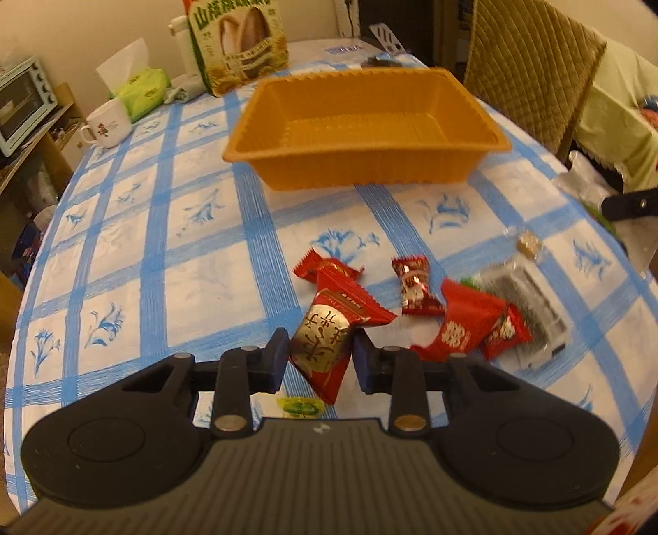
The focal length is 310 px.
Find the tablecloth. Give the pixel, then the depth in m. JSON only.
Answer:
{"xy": [123, 247], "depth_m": 0.308}

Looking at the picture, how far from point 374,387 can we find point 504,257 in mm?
211

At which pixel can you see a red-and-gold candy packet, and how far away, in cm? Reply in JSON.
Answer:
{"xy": [329, 344], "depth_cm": 14.3}

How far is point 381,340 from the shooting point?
0.701 ft

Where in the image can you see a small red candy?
(325,270)

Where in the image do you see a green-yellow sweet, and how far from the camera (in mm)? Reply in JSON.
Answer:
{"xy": [300, 408], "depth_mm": 182}

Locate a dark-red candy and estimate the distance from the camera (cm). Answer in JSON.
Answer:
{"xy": [415, 286], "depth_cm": 21.9}

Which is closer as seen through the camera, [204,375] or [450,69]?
[204,375]

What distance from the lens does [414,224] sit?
0.273m

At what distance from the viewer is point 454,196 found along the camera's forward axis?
289mm

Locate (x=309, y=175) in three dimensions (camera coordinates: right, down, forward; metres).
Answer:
(-0.011, -0.083, 0.296)

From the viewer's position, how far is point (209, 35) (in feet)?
1.399

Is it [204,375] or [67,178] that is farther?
[67,178]

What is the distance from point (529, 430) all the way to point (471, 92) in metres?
1.064

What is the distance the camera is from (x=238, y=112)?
1.535ft

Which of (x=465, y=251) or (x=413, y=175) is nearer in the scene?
(x=465, y=251)

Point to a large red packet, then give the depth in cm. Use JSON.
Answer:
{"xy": [465, 325], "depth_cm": 18.0}

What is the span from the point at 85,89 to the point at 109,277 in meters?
1.286

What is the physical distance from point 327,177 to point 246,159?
0.278 feet

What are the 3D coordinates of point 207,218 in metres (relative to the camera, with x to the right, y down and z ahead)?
(-0.122, -0.045, 0.313)

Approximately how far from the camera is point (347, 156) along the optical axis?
26.9 cm

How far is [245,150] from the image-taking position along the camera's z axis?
11.33 inches

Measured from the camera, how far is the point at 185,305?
0.251 meters
